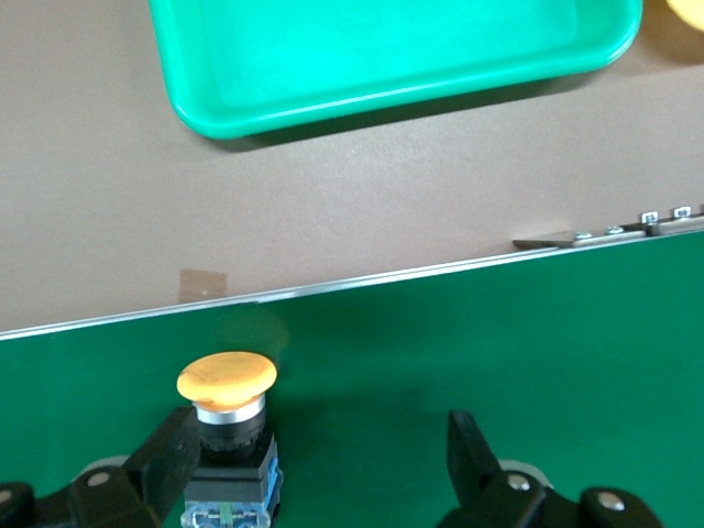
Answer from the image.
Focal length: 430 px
Check whether the yellow-capped button @ column 221, row 382 measures more than 58 mm from side to side. Return a boolean.
false

Is the green tray @ column 253, row 66 farther from the camera than the yellow-capped button @ column 221, row 382, or is it the other way around?
the green tray

